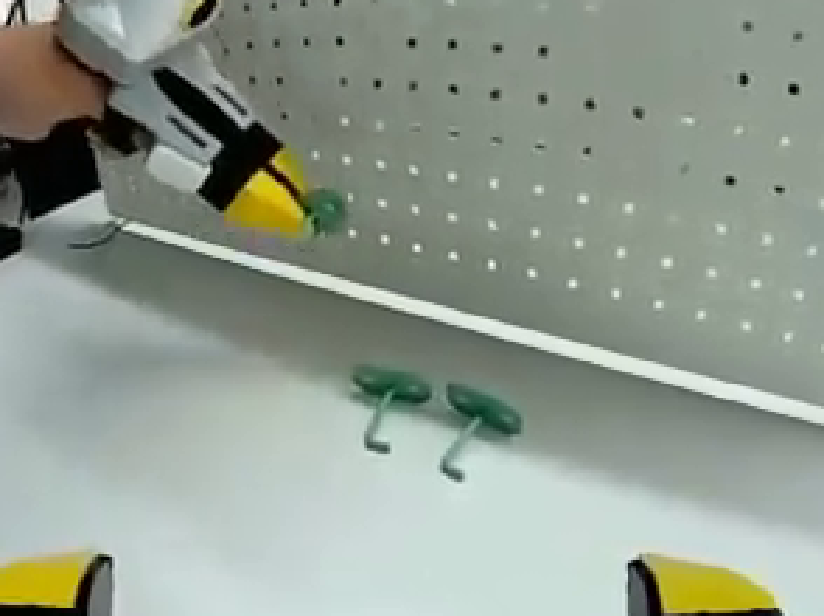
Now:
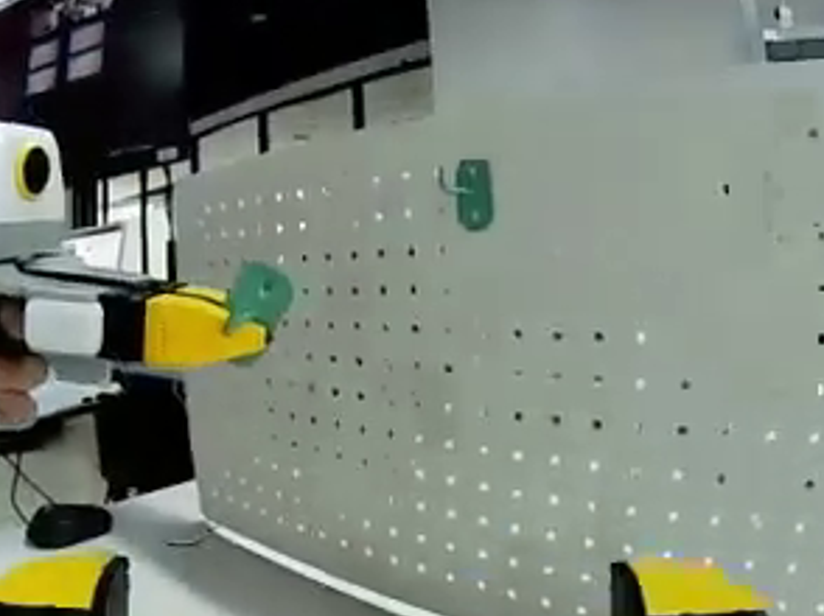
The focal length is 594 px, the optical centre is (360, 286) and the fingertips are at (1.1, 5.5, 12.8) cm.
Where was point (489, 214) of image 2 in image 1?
out of view
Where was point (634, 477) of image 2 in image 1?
[540, 151]
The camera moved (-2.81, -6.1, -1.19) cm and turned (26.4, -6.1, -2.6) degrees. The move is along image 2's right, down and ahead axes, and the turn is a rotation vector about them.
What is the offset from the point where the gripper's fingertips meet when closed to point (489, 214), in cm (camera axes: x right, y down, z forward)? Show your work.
In image 1: out of view, so can't triangulate
Depth: about 35.8 cm
Right of the camera: about 7.9 cm
Down from the camera: about -4.5 cm
Offset = (right, down, depth) - fingertips = (7.9, -4.5, 35.8) - (1.1, 5.5, 12.8) = (6.8, -10.0, 23.0) cm
Between the fingers? no
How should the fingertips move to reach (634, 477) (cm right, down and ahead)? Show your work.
In image 1: (540, 151)
Lens distortion: too large to triangulate
Depth: about 30.4 cm
Right of the camera: about 15.8 cm
Down from the camera: about 11.0 cm
Offset = (right, down, depth) - fingertips = (15.8, 11.0, 30.4) - (1.1, 5.5, 12.8) = (14.7, 5.5, 17.6) cm
Between the fingers? no
